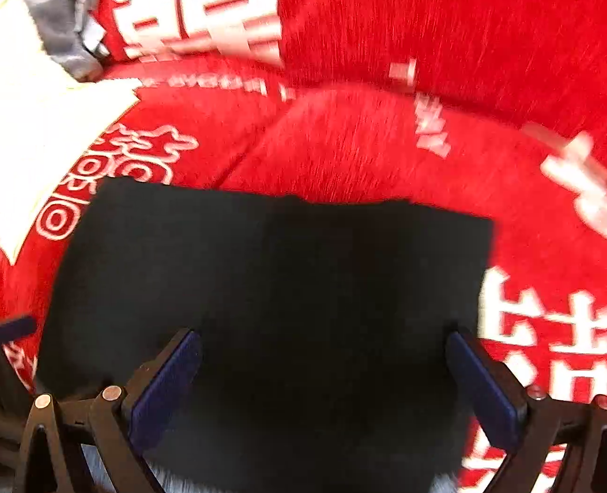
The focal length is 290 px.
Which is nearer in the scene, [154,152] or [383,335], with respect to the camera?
[383,335]

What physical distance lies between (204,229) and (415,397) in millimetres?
137

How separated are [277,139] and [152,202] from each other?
0.561ft

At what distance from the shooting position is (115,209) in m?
0.177

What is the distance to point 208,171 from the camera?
0.927ft

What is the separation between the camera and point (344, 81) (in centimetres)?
35.9

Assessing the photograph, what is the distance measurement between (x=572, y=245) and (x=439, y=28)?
0.274 meters

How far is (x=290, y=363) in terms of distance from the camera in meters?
0.119

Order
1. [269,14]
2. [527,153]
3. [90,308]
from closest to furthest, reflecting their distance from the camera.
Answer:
[90,308], [527,153], [269,14]

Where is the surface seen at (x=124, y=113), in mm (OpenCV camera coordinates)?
(-253, -184, 318)

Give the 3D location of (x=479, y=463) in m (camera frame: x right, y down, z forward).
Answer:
(0.109, 0.140, 0.120)

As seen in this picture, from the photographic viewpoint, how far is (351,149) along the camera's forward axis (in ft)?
0.877

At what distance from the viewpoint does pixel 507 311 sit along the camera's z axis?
0.169 meters

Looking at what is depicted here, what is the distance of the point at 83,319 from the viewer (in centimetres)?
14.1

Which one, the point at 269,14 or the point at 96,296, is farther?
the point at 269,14

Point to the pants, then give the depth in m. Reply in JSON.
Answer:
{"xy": [283, 303], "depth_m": 0.131}

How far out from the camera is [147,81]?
369 millimetres

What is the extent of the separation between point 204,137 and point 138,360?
0.257 metres
